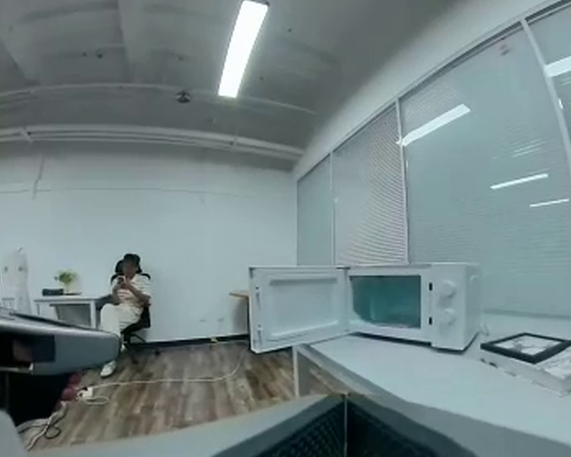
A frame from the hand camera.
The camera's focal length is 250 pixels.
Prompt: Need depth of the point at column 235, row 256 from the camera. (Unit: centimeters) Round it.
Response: 352

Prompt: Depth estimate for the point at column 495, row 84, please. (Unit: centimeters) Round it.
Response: 102

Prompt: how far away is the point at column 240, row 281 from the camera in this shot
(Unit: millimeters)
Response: 3466

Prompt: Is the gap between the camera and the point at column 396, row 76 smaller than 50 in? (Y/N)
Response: N

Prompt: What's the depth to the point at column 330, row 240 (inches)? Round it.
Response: 107

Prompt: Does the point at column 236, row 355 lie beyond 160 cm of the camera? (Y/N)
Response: Y

